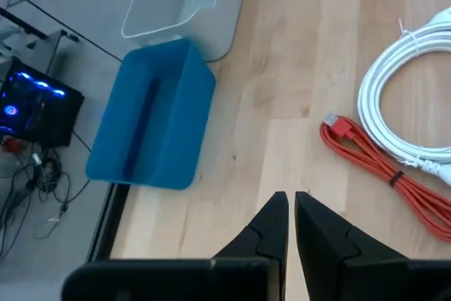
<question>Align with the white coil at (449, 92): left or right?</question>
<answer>right</answer>
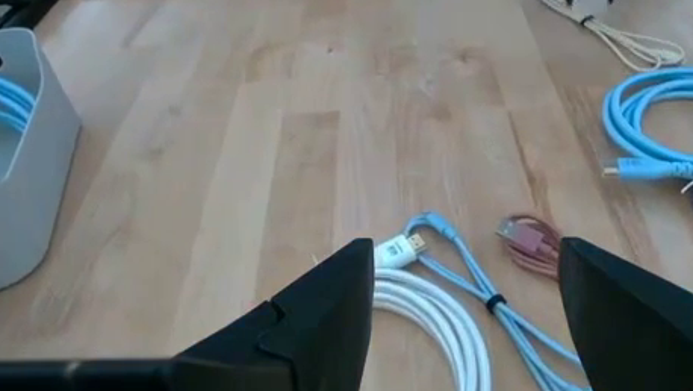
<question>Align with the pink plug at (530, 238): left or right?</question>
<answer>right</answer>
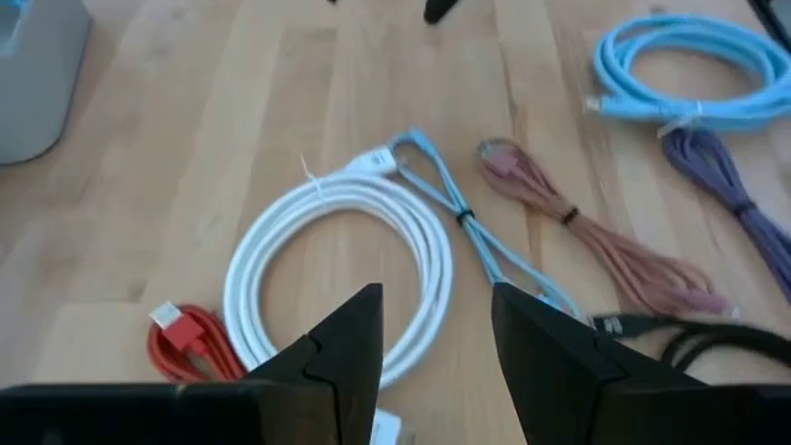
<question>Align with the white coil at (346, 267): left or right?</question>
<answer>left</answer>
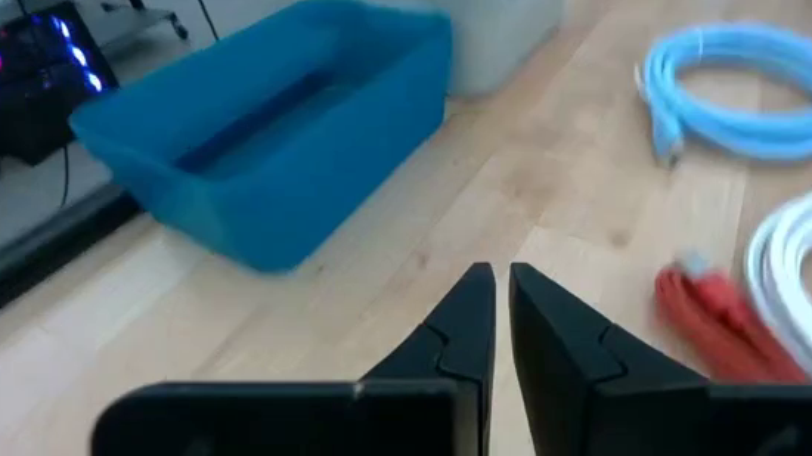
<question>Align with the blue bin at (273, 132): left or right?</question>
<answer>left</answer>
